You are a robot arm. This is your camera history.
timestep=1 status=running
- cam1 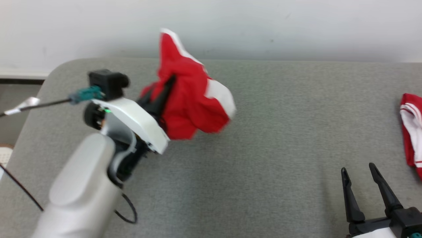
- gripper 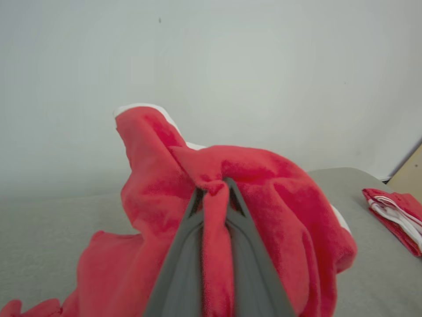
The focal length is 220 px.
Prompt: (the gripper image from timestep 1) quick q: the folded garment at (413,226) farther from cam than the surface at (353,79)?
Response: No.

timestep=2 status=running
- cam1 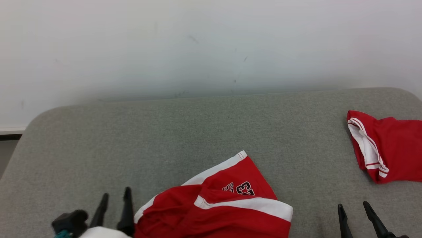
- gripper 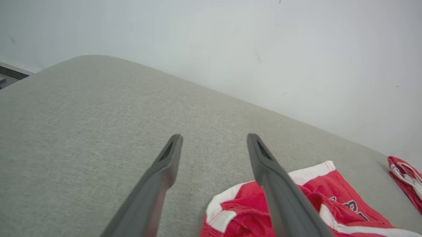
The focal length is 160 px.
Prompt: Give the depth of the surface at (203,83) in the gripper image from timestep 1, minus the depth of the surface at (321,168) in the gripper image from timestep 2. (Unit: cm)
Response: 20.8cm.

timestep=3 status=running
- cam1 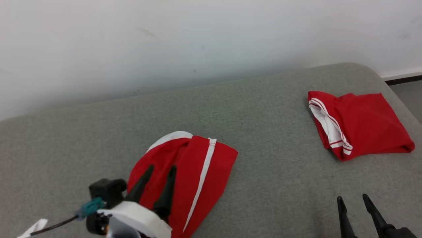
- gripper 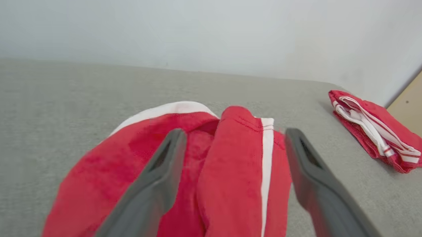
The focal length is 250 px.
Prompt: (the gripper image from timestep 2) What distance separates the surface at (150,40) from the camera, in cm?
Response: 55.2cm.

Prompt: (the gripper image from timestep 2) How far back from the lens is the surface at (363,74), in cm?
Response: 56.6cm.

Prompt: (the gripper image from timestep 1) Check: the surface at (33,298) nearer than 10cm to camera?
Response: No.

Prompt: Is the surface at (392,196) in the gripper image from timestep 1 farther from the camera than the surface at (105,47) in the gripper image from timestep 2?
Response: No.

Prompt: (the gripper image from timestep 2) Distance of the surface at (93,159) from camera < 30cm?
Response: Yes.

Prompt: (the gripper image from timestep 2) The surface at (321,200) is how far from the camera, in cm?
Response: 18.5cm.

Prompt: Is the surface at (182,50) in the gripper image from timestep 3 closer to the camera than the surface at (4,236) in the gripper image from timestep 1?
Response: No.

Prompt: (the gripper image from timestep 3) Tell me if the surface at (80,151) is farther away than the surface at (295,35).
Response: No.

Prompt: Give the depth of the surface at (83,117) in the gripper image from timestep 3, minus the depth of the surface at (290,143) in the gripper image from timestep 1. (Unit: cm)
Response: -47.3cm.

